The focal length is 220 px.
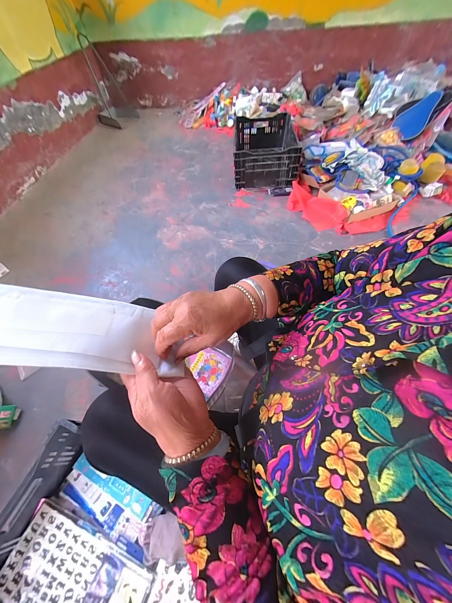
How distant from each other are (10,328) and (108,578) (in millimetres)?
699

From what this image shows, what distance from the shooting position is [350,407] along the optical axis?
0.598ft

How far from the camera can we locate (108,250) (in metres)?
1.297

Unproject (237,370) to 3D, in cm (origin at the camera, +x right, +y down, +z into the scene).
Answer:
(4.1, 25.4, 81.1)

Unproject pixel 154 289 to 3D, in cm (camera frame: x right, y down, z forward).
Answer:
(-35.1, -5.8, 108.4)

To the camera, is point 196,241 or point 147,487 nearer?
point 147,487

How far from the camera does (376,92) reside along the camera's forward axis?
1.582 m

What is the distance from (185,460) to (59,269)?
138.6cm

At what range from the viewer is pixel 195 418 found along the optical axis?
0.239m

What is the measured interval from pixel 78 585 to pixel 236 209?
5.207ft

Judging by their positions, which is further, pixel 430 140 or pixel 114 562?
pixel 430 140

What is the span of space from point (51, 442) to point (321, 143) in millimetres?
2061

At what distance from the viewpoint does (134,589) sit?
0.513 meters

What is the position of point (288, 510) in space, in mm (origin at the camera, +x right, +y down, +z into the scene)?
(51, 170, 180)

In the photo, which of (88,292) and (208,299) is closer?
(208,299)

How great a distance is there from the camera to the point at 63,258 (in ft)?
4.196

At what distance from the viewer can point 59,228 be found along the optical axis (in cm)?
147.9

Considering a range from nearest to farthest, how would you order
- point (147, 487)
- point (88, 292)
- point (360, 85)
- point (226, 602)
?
1. point (226, 602)
2. point (147, 487)
3. point (88, 292)
4. point (360, 85)

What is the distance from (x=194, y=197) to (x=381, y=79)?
160.6cm

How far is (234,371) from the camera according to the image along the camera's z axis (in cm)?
81.1

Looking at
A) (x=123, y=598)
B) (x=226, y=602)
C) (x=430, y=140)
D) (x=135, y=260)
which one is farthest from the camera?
(x=430, y=140)

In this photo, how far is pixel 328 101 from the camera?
1.806 meters

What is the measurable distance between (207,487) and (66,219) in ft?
6.197
